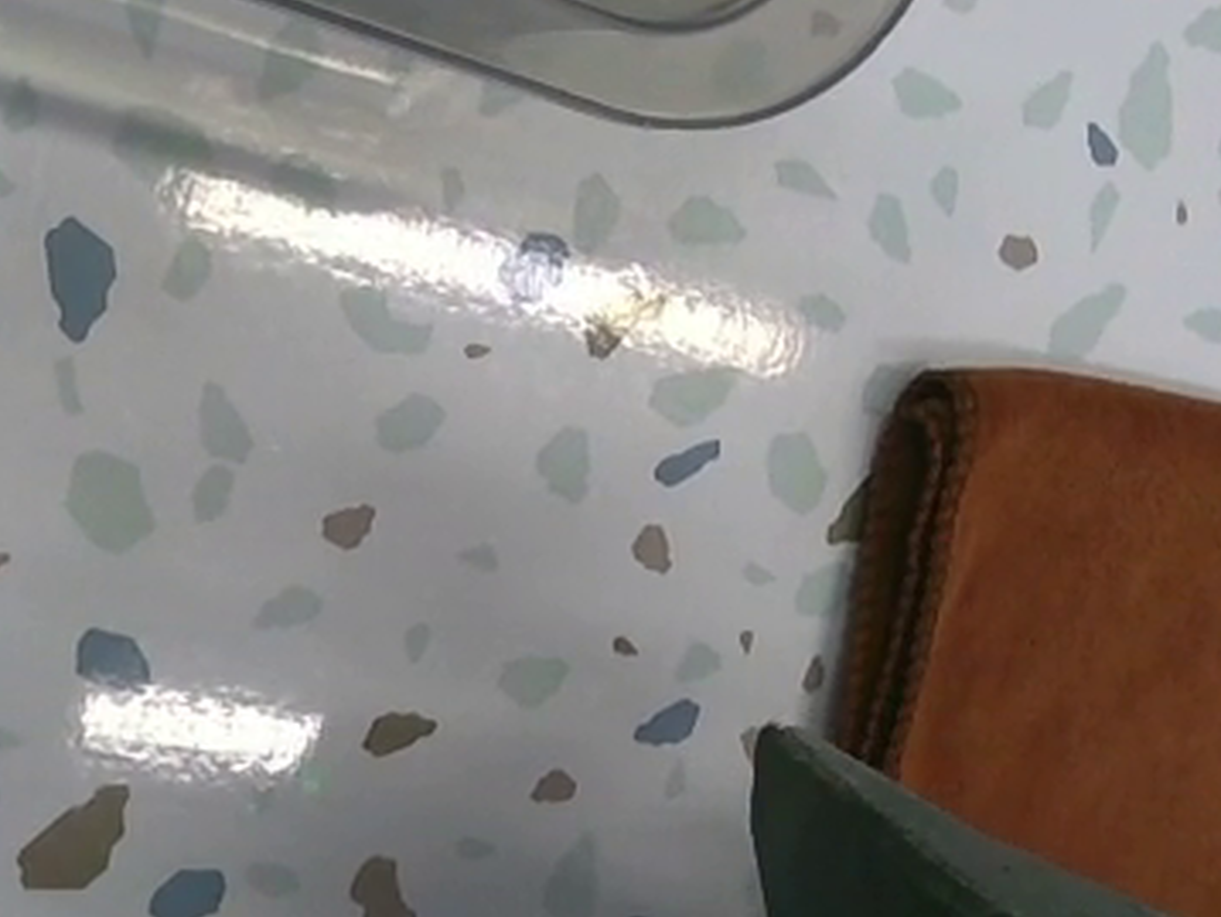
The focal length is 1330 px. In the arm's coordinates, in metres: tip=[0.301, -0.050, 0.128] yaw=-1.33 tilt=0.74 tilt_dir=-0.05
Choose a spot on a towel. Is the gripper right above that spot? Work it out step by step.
Towel: pixel (1174, 642)
Where the gripper would land: (229, 576)
Error right in the picture: about 0.223 m
Error up in the picture: about -0.024 m
Picture right, in the arm's axes = (cos(yaw), sin(yaw)) = (cos(-1.33), sin(-1.33)) = (0.238, -0.971)
Picture up, in the arm's axes = (-sin(yaw), cos(yaw)) = (0.971, 0.238)
Move = error right * picture right + error up * picture up = 0.223 * (0.238, -0.971) + (-0.024) * (0.971, 0.238) = (0.030, -0.222) m
Target = tip + move = (0.301, -0.050) + (0.030, -0.222) = (0.331, -0.272) m
Distance to move = sqrt(0.030^2 + (-0.222)^2) = 0.224 m
Lined up (within 0.02 m)? 0.224 >= 0.02, so no
